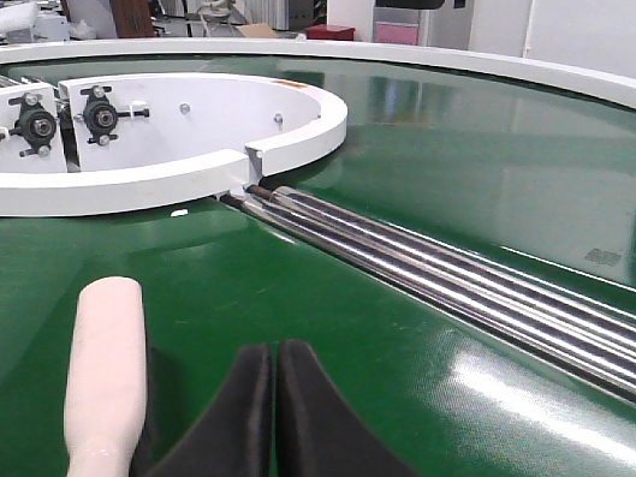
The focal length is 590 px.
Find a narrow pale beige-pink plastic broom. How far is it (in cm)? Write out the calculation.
Pixel: (107, 379)
Opposite edges: (64, 408), (144, 418)
Size in pixels = sqrt((144 - 64)^2 + (418 - 408)^2) = 81 px
True size: about 3.8 cm
Distance from the camera = focal length * true size / size in pixels = 590 * 3.8 / 81 = 27.7 cm
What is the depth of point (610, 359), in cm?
38.2
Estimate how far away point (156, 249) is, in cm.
53.9
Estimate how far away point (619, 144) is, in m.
0.820
